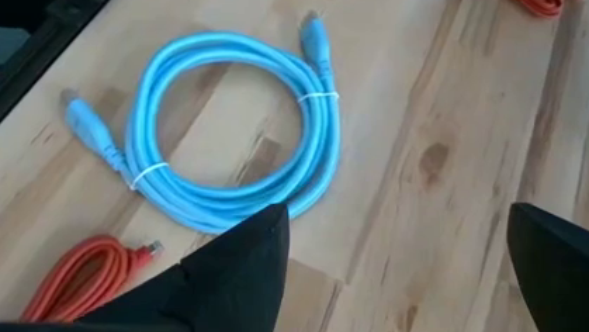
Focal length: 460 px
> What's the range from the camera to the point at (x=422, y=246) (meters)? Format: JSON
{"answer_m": 0.286}
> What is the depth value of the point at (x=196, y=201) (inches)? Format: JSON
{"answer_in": 10.6}
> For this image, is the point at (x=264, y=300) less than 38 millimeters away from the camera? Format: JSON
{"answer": false}
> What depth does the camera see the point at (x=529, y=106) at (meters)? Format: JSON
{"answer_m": 0.330}
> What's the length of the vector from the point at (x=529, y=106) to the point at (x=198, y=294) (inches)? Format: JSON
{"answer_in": 13.1}
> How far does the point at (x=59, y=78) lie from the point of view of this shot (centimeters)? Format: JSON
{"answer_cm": 30.2}
